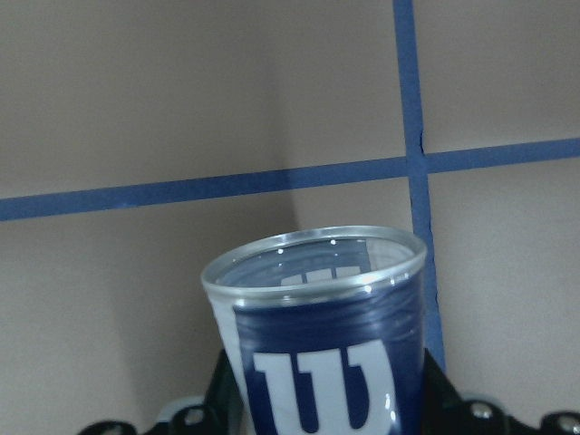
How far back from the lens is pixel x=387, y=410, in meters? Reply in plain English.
Measured from the camera, pixel x=387, y=410 is 0.127 m away.
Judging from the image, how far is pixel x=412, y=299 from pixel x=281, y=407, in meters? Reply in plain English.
The real-world distance between pixel x=412, y=299 and pixel x=281, y=407 is approximately 0.052 m.
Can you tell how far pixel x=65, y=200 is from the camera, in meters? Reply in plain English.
The distance between the camera and pixel x=65, y=200 comes out to 0.188 m.
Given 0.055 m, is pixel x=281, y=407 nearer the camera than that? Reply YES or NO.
NO
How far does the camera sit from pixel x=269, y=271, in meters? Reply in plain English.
Judging by eye, pixel x=269, y=271 is 0.175 m from the camera.
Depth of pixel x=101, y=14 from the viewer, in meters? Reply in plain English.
The depth of pixel x=101, y=14 is 0.183 m.
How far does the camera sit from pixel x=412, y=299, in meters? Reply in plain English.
Pixel x=412, y=299 appears at a camera distance of 0.131 m.
